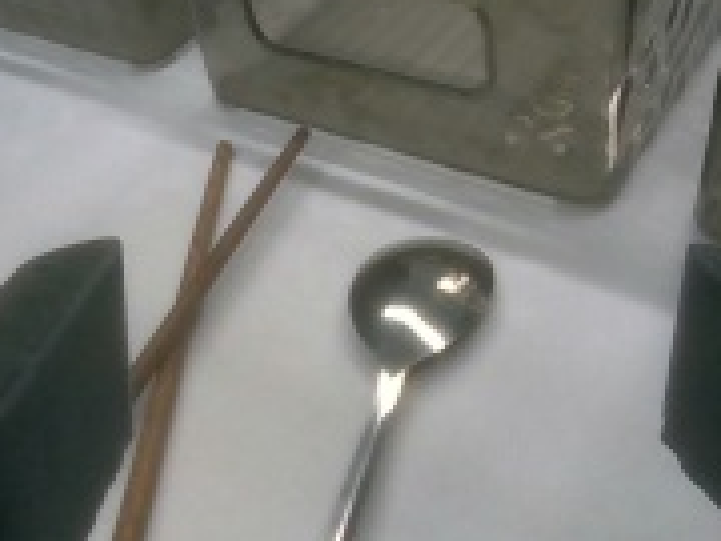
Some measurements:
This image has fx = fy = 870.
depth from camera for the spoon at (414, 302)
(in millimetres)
Maybe 236 mm.

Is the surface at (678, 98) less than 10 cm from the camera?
No.

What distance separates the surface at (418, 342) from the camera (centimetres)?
The camera is 22.7 cm from the surface at (418, 342).

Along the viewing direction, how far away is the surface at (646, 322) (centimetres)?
Roughly 22.2 cm.

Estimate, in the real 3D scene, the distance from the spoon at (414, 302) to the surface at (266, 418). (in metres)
The distance is about 0.051 m.

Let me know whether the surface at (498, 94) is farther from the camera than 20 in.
No.

